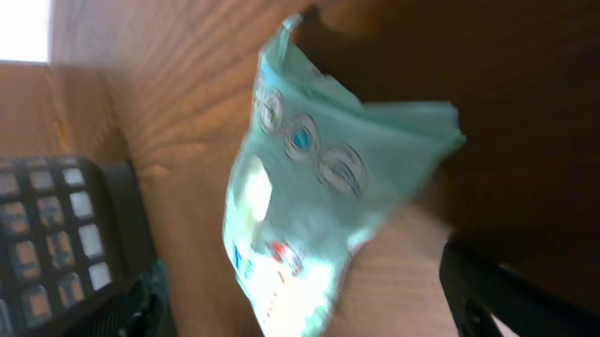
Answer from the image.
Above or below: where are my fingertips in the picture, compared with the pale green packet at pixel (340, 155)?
below
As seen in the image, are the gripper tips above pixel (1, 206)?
no
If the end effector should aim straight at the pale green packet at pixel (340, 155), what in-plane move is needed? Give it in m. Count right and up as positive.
(0.011, 0.041)
